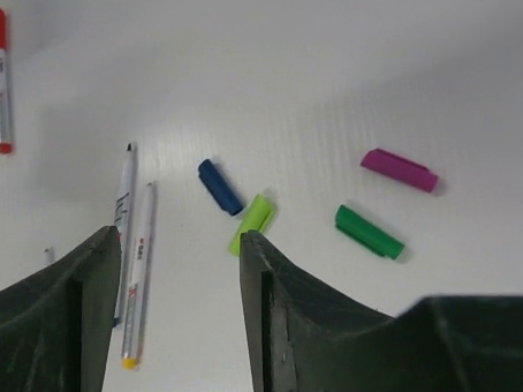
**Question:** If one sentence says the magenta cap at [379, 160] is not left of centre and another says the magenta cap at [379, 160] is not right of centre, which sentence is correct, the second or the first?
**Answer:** the first

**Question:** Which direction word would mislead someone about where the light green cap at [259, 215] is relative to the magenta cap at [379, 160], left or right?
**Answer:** right

